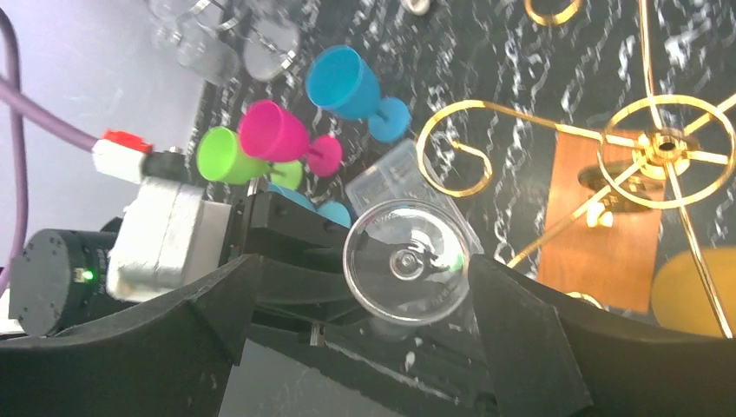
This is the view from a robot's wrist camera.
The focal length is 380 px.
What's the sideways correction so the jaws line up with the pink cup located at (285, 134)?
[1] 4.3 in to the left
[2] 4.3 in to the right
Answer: 1
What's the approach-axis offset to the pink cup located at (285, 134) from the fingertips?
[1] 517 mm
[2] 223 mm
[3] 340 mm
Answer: 3
